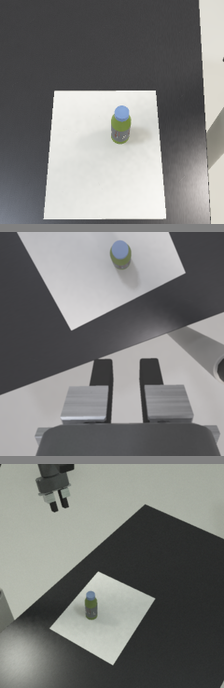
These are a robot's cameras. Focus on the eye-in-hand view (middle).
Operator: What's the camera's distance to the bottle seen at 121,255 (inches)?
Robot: approx. 15.2 in
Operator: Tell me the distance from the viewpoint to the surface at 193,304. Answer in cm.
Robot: approx. 51.2 cm
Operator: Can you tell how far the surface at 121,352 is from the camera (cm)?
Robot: approx. 147.0 cm
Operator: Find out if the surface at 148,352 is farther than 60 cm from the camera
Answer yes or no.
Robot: yes
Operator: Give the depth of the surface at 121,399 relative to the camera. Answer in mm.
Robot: approx. 1545 mm
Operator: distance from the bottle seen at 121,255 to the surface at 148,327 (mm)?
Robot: approx. 201 mm
